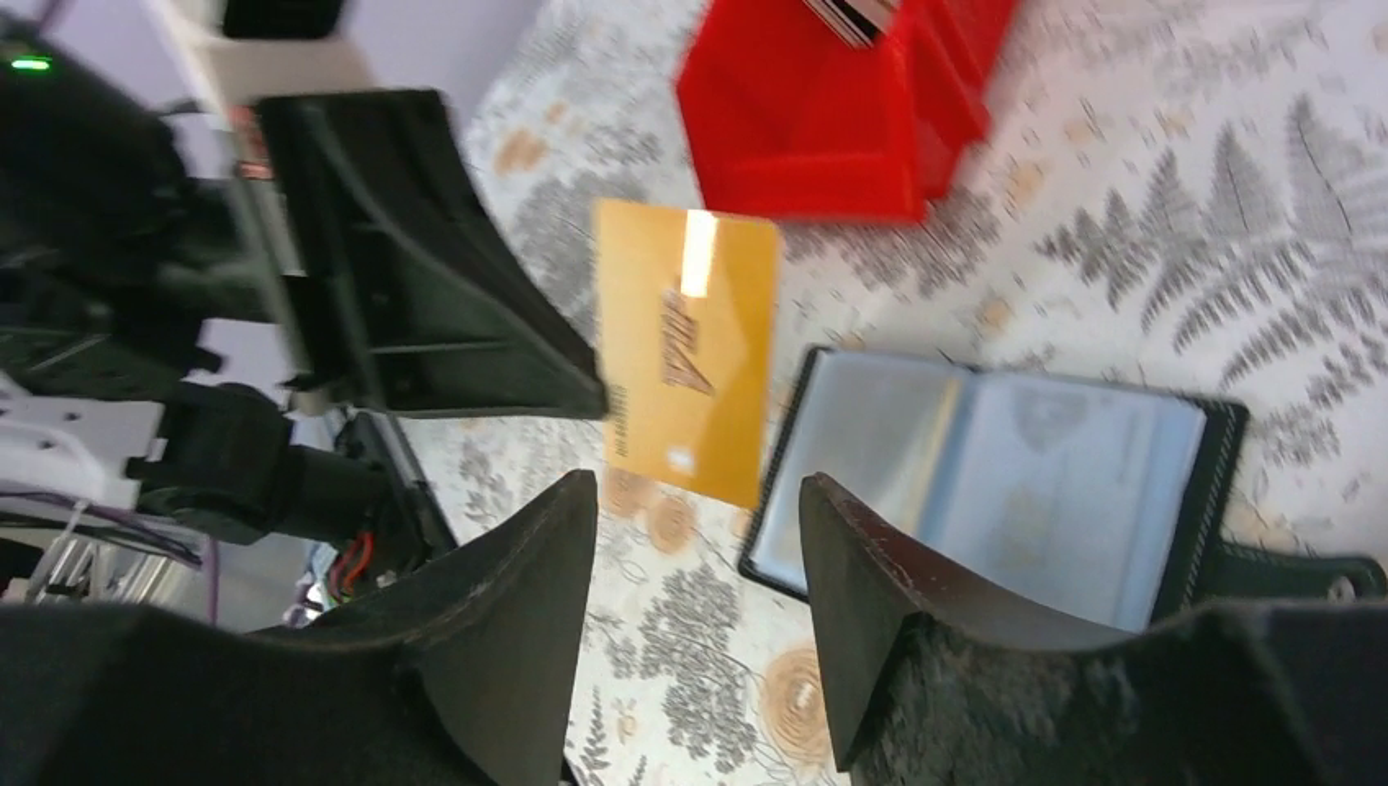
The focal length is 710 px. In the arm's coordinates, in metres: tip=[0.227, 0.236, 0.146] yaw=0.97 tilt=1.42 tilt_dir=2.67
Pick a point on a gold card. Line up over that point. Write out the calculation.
Gold card: at (686, 261)
Where the gripper would land: (951, 601)
Error right in the picture ≈ -0.005 m
Error up in the picture ≈ 0.063 m
Picture right, in the arm's axes = (cos(yaw), sin(yaw)) = (cos(0.97), sin(0.97)) = (0.565, 0.825)
Picture up, in the arm's axes = (-sin(yaw), cos(yaw)) = (-0.825, 0.565)
Move = error right × picture right + error up × picture up = -0.005 × (0.565, 0.825) + 0.063 × (-0.825, 0.565) = (-0.055, 0.031) m
Target = tip + move = (0.227, 0.236) + (-0.055, 0.031) = (0.172, 0.267) m
Length of the move = √((-0.055)² + 0.031²) = 0.063 m
Lined up before the move (within 0.02 m)? 0.063 ≥ 0.02, so no
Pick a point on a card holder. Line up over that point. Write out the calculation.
Card holder: at (1216, 569)
Where the gripper would land: (951, 601)
Error right in the picture ≈ 0.078 m
Error up in the picture ≈ -0.002 m
Picture right, in the arm's axes = (cos(yaw), sin(yaw)) = (cos(0.97), sin(0.97)) = (0.565, 0.825)
Picture up, in the arm's axes = (-sin(yaw), cos(yaw)) = (-0.825, 0.565)
Move = error right × picture right + error up × picture up = 0.078 × (0.565, 0.825) + (-0.002) × (-0.825, 0.565) = (0.046, 0.063) m
Target = tip + move = (0.227, 0.236) + (0.046, 0.063) = (0.273, 0.299) m
Length of the move = √(0.046² + 0.063²) = 0.078 m
Lined up before the move (within 0.02 m)? 0.078 ≥ 0.02, so no
